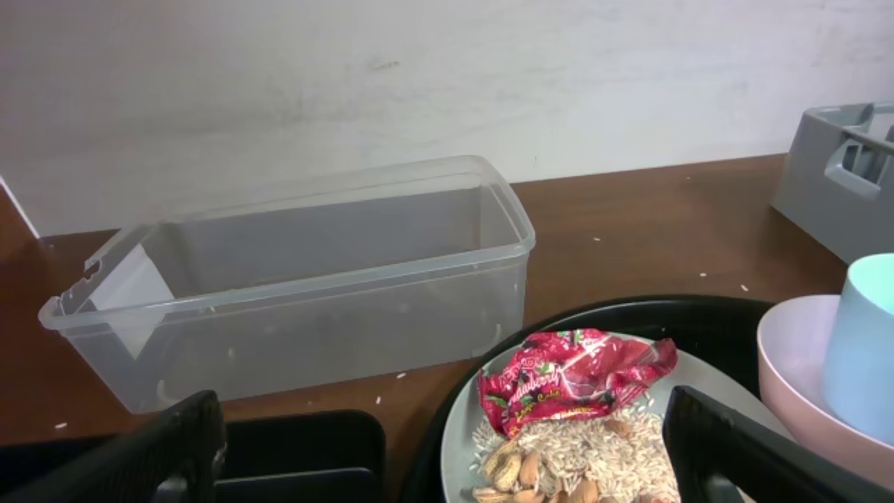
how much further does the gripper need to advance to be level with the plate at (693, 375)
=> The plate at (693, 375): 152 millimeters.
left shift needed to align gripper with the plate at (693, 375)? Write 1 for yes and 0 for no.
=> 0
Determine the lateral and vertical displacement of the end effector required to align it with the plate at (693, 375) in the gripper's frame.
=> It's 156 millimeters to the right and 124 millimeters down in the gripper's frame.
